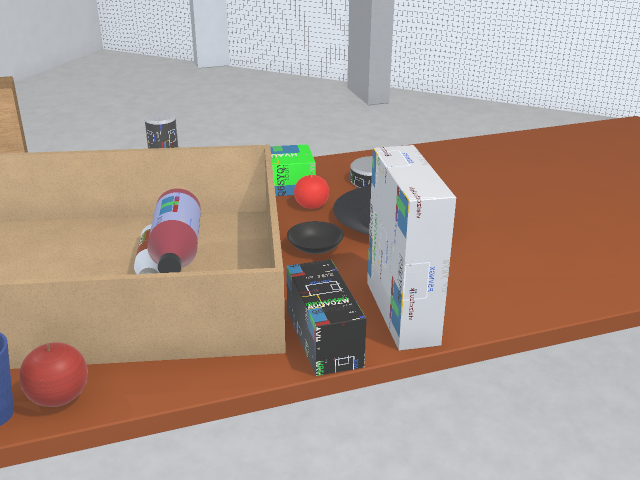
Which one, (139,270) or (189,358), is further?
(139,270)

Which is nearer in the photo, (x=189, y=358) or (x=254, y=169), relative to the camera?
(x=189, y=358)

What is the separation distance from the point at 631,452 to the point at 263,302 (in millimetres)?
1161

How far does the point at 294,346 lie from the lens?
3.127 ft

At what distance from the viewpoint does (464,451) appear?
167.9 centimetres

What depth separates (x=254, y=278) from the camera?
0.883m

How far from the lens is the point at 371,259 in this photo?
1045 millimetres

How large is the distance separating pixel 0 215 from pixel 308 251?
1.708 ft

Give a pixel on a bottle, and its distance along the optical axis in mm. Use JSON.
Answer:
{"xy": [174, 230], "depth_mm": 1003}

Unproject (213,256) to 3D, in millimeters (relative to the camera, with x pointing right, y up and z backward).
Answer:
(-162, -25, -1144)

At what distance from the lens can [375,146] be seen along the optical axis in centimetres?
326.3

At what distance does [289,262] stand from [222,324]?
0.246 meters

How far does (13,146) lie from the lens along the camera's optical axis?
2.453 m

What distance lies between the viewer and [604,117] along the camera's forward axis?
11.806 feet

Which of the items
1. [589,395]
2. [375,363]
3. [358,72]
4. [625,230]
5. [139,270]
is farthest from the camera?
[358,72]

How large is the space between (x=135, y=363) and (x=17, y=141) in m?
1.771

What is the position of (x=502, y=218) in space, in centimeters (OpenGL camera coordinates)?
(30.7, 3.6, -126.5)

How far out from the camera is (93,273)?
1099mm
